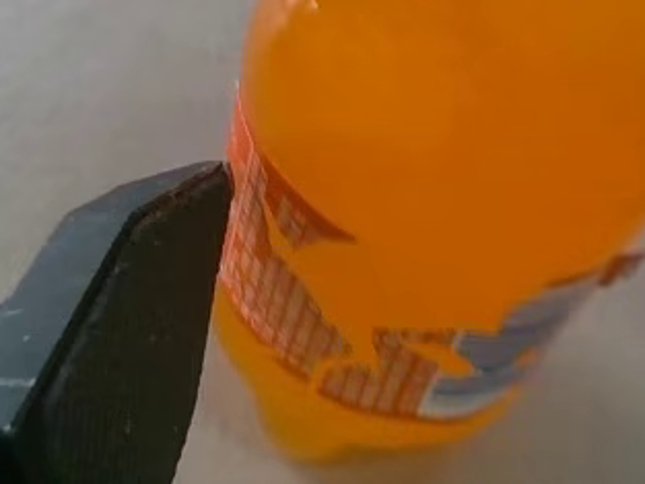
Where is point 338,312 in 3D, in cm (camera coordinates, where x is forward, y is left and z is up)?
(10.4, -0.2, -0.9)

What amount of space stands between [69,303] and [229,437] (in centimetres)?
7.9

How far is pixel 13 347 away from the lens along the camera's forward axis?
0.215 feet

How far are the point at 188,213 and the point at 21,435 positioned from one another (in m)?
0.037

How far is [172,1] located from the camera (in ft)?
0.681

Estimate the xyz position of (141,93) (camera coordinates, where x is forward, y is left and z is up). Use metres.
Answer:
(0.186, 0.040, 0.033)

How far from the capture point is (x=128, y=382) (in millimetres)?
74

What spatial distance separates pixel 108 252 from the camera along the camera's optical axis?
74 millimetres

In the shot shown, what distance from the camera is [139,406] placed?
76mm

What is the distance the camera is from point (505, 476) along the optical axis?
0.145 metres

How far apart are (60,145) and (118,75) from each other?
0.081ft

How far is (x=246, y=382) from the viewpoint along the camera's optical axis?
146 millimetres

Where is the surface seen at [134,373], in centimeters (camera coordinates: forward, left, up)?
(7.5, 1.6, -1.1)

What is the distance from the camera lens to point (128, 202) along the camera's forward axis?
0.085m

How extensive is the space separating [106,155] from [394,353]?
91mm

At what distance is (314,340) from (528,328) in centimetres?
2.8

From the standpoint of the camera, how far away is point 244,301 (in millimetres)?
119

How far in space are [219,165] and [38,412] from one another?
0.050 meters
